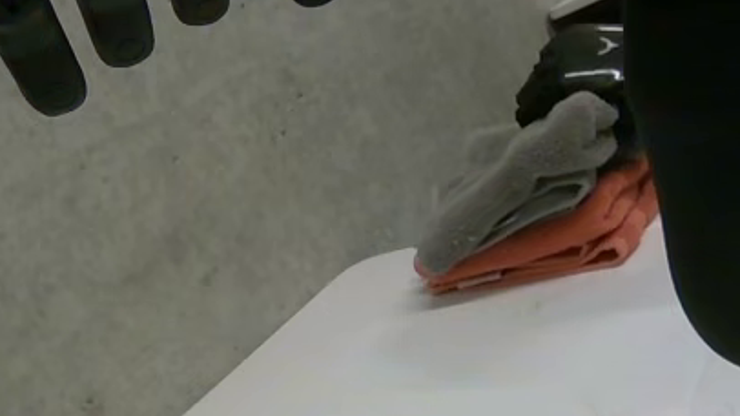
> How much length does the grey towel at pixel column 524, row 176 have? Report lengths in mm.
I make the grey towel at pixel column 524, row 176 about 170 millimetres.
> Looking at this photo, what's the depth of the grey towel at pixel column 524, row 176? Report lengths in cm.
59.4 centimetres or so.
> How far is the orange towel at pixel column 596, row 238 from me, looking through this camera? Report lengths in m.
Looks like 0.600 metres.
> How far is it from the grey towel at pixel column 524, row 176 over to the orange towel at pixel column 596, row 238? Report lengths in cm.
It's about 8.2 centimetres.
